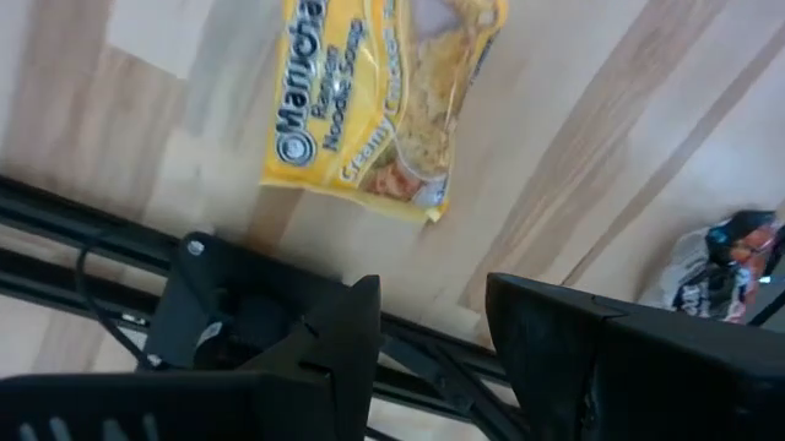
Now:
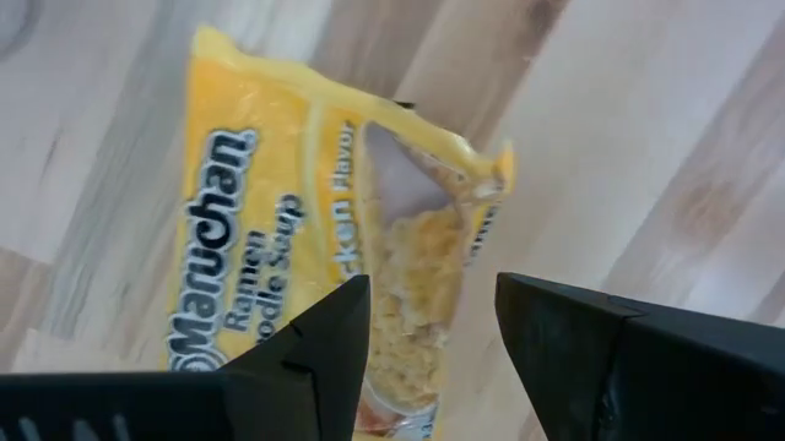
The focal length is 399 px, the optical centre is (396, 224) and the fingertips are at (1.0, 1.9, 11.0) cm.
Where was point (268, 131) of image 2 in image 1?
out of view
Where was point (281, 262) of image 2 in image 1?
[348, 68]
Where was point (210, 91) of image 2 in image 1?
out of view
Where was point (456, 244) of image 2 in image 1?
[465, 56]
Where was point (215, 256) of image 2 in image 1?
[305, 63]
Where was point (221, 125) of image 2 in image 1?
out of view
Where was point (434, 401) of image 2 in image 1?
[446, 172]
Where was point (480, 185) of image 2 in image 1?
[482, 13]
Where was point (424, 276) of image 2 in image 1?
[443, 77]
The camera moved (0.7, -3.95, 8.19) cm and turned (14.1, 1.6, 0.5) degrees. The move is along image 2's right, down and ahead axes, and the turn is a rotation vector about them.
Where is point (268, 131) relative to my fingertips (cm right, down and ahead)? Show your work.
Match in image 1: out of view, so can't triangulate
Depth by eye: about 12.3 cm
Right of the camera = (x - centre x) * depth / focal length = (268 - 396) * 12.3 / 399 = -3.9 cm
Down from the camera = (y - centre y) * depth / focal length = (131 - 224) * 12.3 / 399 = -2.9 cm
From the fingertips = (right, down, depth) - fingertips = (-3.9, -2.9, 12.3) - (1.0, 1.9, 11.0) = (-4.9, -4.8, 1.3) cm
Is that point where the fingertips would close? no
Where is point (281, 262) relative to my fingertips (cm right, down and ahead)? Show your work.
Match in image 1: (348, 68)
Lens distortion: small
Corrected for the turn = (348, 68) rotated by (-14.1, -1.6, -0.5) degrees = (339, 173)
Parallax in y = 173 - 262 = -89 px
Pixels from centre = 173 - 224 = -51 px
Depth = (focal length * move down - pixels from centre * move ahead) / parallax = (399 * (-3.95) - (-51) * 8.19) / (-89) = (-1576.05 - (-417.69)) / (-89) = -1158.36 / (-89) = 13.0 cm
Right of the camera = (x - centre x) * depth / focal length = (281 - 396) * 13.0 / 399 = -3.7 cm
Down from the camera = (y - centre y) * depth / focal length = (262 - 224) * 13.0 / 399 = 1.2 cm
From the fingertips = (right, down, depth) - fingertips = (-3.7, 1.2, 13.0) - (1.0, 1.9, 11.0) = (-4.7, -0.7, 2.0) cm
Is that point where the fingertips would close? no
